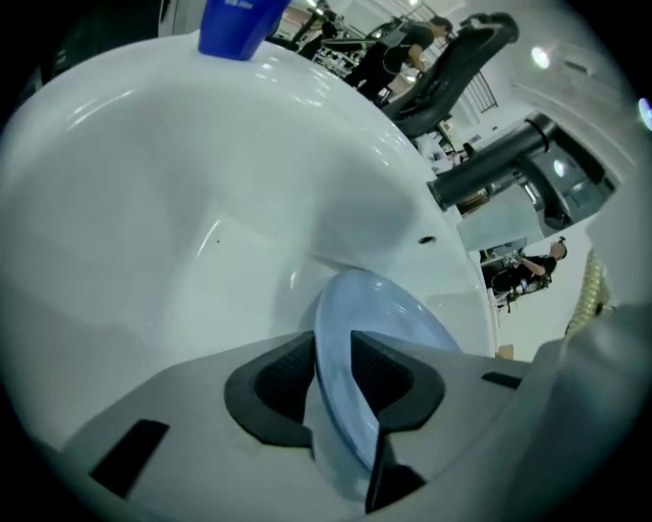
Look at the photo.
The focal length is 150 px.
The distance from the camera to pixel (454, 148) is 16.4 in.
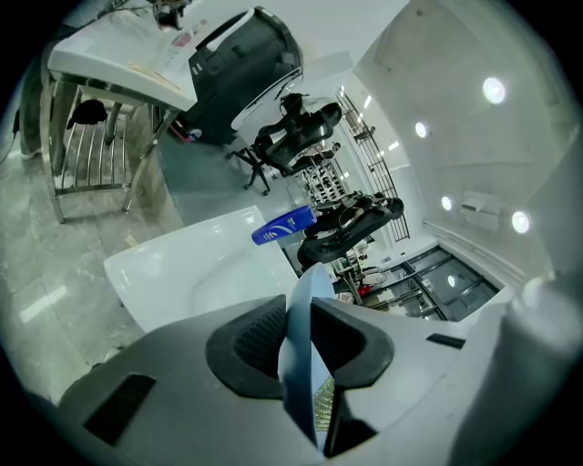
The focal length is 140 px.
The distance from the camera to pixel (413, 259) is 186.9 in.
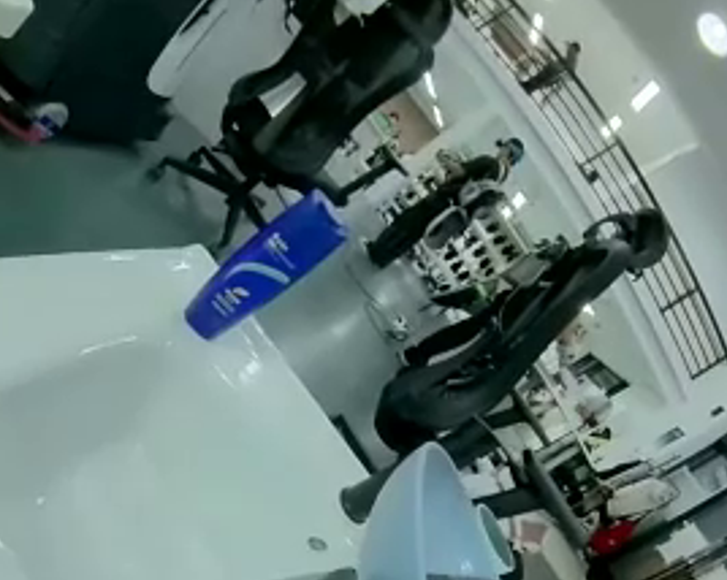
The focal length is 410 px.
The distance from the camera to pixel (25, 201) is 35.6 in.
